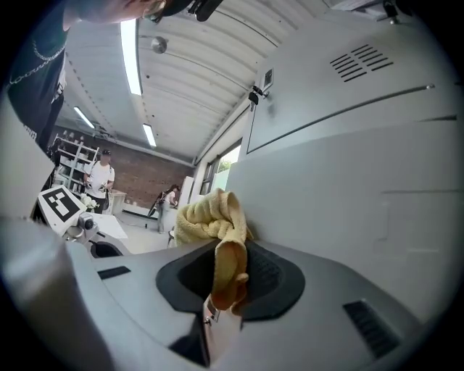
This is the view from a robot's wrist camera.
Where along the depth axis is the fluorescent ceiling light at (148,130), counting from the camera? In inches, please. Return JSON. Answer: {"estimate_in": 83.2}
